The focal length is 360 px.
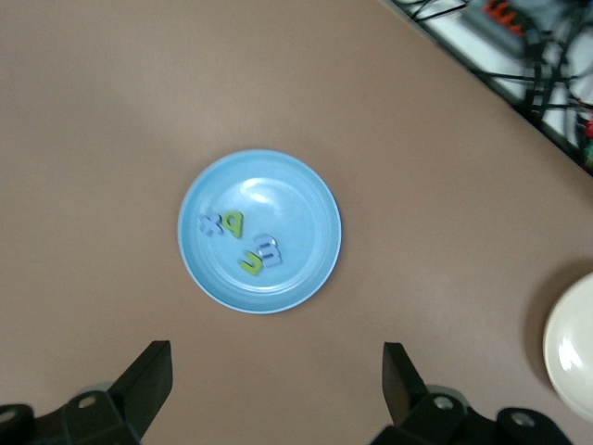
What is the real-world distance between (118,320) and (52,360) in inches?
4.13

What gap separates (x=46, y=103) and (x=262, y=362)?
17.32 inches

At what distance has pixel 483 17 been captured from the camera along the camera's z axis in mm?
451

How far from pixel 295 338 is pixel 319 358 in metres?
0.041

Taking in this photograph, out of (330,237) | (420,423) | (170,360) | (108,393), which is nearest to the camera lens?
(420,423)

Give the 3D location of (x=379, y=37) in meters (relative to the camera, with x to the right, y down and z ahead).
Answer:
(0.102, -0.240, 0.454)

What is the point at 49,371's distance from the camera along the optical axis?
47.5cm

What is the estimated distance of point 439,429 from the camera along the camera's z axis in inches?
3.62

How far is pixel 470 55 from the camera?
1.499ft

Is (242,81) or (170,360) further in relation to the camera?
(242,81)

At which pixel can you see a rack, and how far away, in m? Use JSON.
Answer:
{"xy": [519, 38], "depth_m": 0.452}

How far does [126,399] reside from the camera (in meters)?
0.114

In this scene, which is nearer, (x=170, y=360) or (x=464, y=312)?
(x=170, y=360)

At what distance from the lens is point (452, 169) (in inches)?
18.06

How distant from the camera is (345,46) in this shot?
0.455 m

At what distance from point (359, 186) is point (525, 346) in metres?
0.302

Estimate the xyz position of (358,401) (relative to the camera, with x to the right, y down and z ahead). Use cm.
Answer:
(7.7, 23.1, 47.1)

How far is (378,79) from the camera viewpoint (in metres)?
0.456
